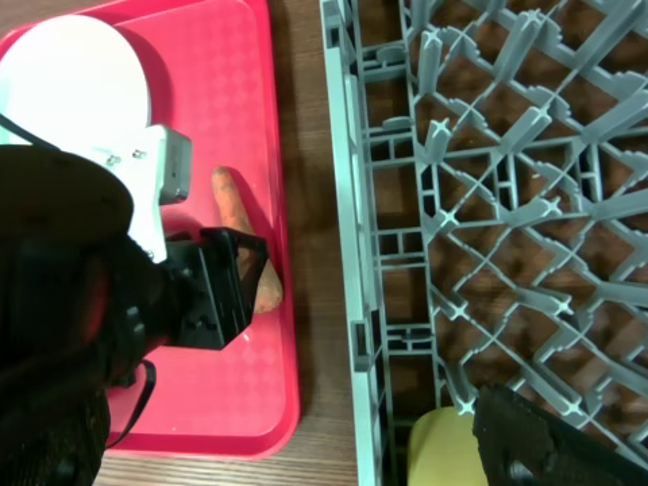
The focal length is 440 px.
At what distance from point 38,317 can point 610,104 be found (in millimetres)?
366

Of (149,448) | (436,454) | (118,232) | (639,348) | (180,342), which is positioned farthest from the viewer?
(149,448)

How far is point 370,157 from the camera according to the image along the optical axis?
0.337m

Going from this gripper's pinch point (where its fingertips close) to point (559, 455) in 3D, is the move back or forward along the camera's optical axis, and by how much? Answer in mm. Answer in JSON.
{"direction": "back", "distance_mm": 25}

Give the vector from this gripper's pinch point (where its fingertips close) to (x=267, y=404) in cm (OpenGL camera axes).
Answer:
(-4.0, -9.9, -26.7)

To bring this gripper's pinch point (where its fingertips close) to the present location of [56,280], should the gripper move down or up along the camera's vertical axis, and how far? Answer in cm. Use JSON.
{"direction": "up", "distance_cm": 2.3}

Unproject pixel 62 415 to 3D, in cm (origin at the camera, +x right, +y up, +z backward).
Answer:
(-4.6, -3.0, -7.3)

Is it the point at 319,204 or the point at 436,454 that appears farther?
the point at 319,204

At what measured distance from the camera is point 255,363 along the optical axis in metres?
0.364

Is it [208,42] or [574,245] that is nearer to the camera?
[574,245]

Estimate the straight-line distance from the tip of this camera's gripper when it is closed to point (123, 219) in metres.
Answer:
0.097

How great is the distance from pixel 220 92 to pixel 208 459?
1.048ft

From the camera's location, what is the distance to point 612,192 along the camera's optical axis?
1.030 ft

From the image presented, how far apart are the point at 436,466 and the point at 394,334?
0.094 m

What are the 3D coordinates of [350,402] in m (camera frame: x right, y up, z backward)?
(0.020, -0.128, -0.351)

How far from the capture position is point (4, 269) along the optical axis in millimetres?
119

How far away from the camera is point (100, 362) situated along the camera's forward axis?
182mm

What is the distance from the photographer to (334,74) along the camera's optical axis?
26.0 centimetres

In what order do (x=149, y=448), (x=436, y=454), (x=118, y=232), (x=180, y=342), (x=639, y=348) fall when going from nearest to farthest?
(x=118, y=232) < (x=180, y=342) < (x=436, y=454) < (x=639, y=348) < (x=149, y=448)

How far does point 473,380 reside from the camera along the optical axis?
0.333 m

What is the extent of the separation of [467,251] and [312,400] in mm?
169

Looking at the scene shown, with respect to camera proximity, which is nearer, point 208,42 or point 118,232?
point 118,232

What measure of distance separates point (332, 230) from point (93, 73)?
274 mm

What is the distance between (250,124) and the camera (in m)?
0.373

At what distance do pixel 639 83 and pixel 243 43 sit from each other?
0.292 meters

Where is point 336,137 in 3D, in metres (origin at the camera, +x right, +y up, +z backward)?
(0.007, 0.062, -0.258)

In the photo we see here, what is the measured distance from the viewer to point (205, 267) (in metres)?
0.232
